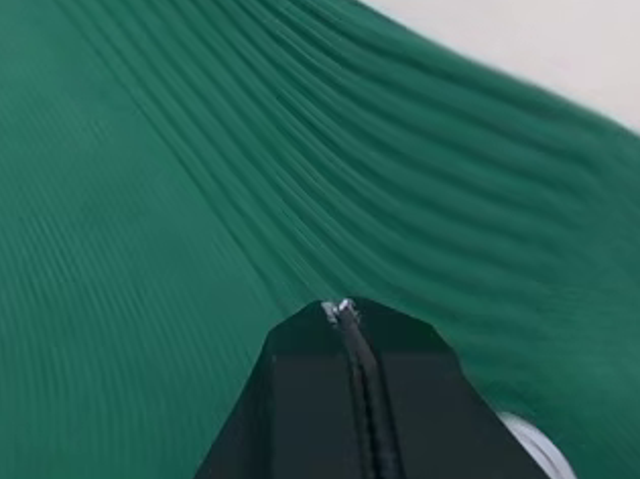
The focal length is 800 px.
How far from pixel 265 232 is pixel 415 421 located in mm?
46

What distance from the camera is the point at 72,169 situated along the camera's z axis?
0.118 metres

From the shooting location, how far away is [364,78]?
115 millimetres

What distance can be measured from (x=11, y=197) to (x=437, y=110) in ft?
0.206

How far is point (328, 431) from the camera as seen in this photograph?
67 mm

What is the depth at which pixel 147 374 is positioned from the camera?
0.099 meters

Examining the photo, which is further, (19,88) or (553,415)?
(19,88)

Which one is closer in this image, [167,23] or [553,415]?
[553,415]

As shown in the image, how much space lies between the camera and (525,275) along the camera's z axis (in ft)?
0.312

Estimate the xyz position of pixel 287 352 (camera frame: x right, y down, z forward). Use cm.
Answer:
(-0.3, 1.1, 7.6)

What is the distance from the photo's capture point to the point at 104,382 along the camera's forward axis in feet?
0.324

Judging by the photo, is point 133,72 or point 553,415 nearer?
point 553,415

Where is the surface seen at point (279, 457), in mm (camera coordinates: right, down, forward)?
(-3, 18, 64)

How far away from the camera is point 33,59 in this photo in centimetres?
13.2

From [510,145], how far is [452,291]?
21mm

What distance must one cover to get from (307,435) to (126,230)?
5.5 cm

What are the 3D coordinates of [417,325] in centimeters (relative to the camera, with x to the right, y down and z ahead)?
(1.0, 0.9, 8.1)

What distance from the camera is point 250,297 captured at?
10.5 centimetres

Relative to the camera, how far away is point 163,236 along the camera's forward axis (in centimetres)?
11.1

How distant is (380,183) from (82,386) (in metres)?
0.046
